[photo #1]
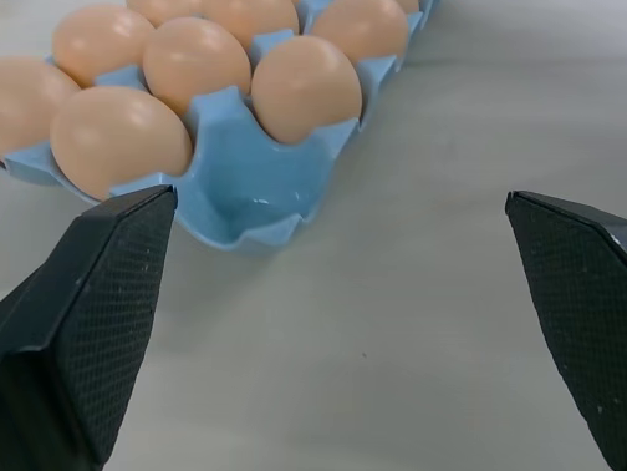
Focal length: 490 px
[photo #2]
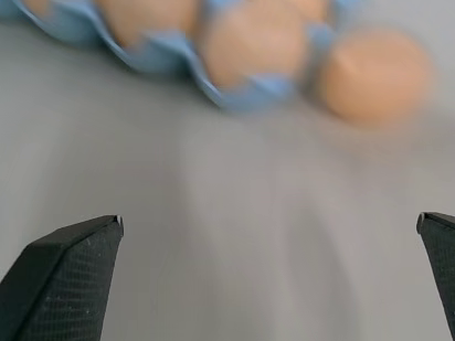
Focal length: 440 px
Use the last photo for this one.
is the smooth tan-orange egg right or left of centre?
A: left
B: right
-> B: right
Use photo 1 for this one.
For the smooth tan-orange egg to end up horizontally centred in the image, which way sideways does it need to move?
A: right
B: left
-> A: right
